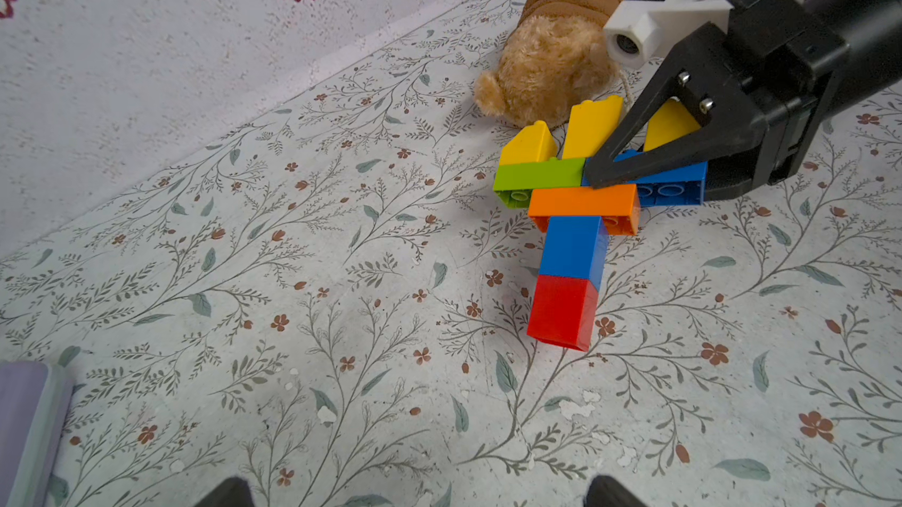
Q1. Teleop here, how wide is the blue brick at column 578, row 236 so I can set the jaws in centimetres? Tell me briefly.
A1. 3.8 cm or so.

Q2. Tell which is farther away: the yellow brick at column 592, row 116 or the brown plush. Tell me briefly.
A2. The brown plush, by depth.

